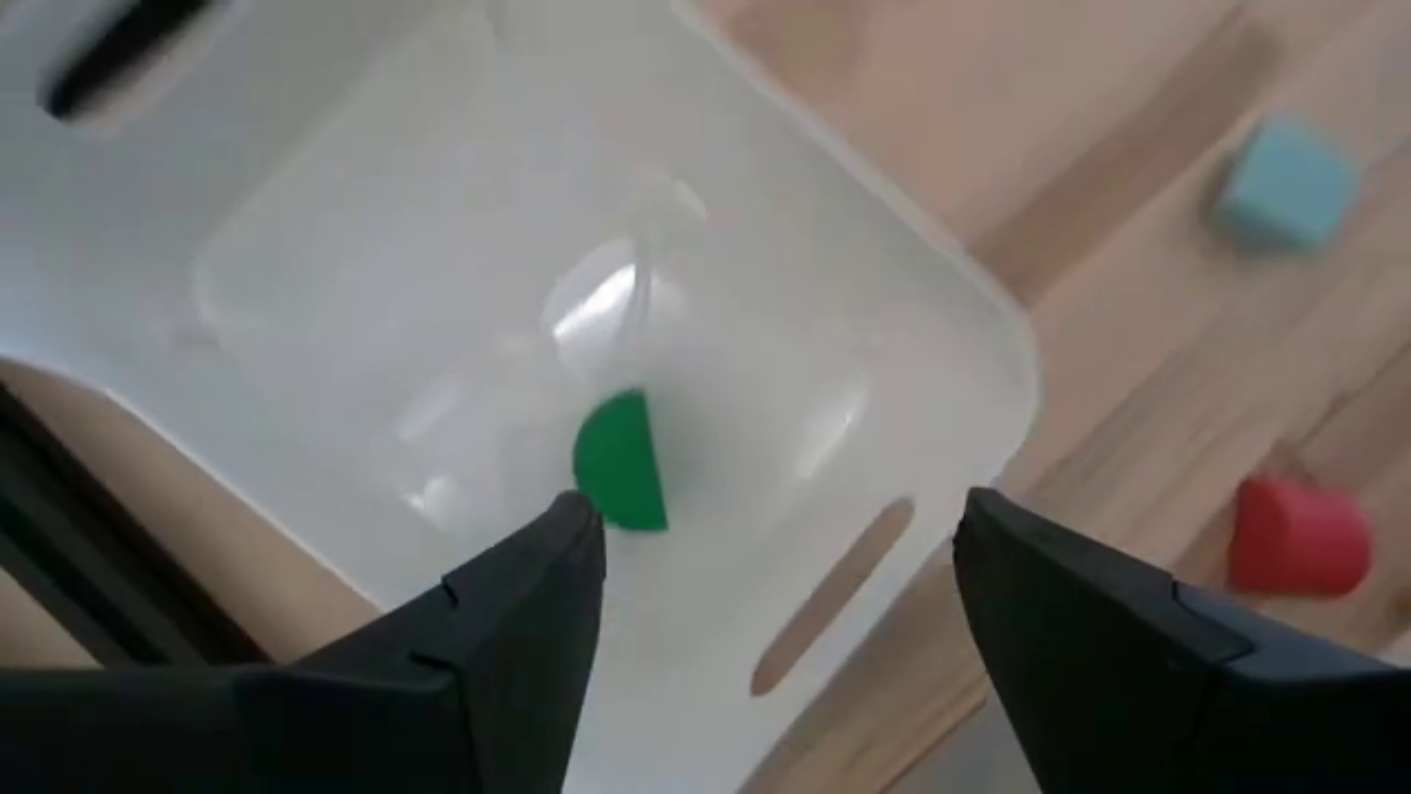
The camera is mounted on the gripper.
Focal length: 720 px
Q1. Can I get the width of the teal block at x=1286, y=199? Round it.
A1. 0.04 m

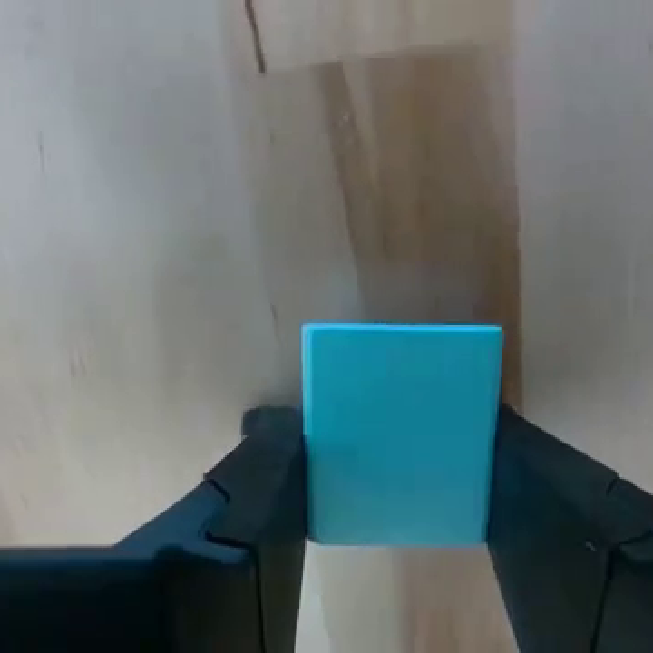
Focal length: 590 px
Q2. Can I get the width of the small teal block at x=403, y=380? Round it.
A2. 0.03 m

